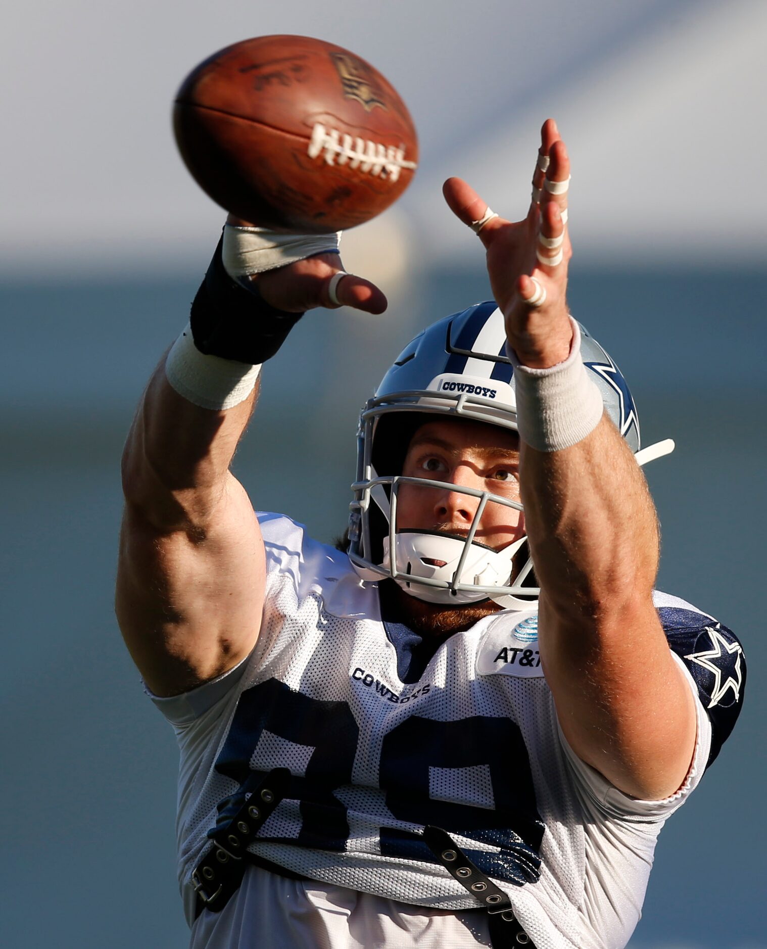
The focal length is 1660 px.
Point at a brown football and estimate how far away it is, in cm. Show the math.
Location: (294, 135)
Endpoints: (175, 102), (414, 167)
Span in the image = √((414 − 175)² + (167 − 102)²) = 248 px
Physical span ≈ 20.6 cm
Depth = focal length × physical span ÷ span in the image = 1660 × 20.6 ÷ 248 = 137.9 cm
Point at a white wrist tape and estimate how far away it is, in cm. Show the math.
Location: (555, 400)
Endpoints: (549, 451), (571, 317)
Span in the image = √((571 − 549)² + (451 − 317)²) = 136 px
Physical span ≈ 11.1 cm
Depth = focal length × physical span ÷ span in the image = 1660 × 11.1 ÷ 136 = 135.5 cm
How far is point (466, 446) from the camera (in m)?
1.792
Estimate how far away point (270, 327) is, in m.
1.447
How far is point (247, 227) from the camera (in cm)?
142.2
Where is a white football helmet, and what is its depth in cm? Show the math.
Location: (471, 394)
Endpoints: (405, 587), (502, 314)
Span in the image = √((502 − 405)² + (587 − 314)²) = 290 px
Physical span ≈ 31.9 cm
Depth = focal length × physical span ÷ span in the image = 1660 × 31.9 ÷ 290 = 182.6 cm
